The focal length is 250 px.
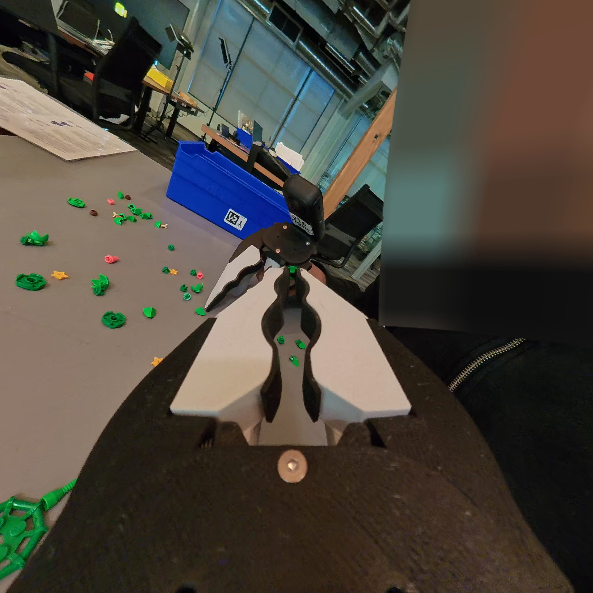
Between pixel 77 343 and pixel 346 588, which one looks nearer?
pixel 346 588

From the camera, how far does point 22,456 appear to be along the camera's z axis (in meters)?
0.12

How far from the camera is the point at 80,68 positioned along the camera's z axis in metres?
1.82

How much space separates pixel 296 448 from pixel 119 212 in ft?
1.35

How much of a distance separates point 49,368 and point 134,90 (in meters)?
2.58

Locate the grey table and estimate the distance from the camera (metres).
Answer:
[80, 369], 0.169 metres

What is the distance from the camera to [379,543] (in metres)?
0.04

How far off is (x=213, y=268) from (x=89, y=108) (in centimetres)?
208.1

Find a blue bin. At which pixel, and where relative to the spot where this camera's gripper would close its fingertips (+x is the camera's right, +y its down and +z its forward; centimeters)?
(224,195), offset (-14.1, -18.3, 33.5)

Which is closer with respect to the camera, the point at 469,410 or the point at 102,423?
the point at 102,423

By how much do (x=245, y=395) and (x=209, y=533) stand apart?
0.03 metres

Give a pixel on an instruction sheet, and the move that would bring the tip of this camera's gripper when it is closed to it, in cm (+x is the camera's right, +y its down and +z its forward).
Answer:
[48, 122], offset (-43.4, -29.0, 28.2)

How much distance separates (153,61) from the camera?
1783mm

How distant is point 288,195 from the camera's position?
269 mm

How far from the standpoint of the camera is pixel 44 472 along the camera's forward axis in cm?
12.5

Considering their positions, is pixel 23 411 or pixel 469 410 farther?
pixel 469 410

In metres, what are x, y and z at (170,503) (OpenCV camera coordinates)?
(-0.023, 0.037, 0.045)

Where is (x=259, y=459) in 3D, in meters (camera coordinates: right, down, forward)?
(-0.008, 0.033, 0.051)

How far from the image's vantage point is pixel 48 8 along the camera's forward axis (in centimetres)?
26.6

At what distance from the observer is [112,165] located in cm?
45.3
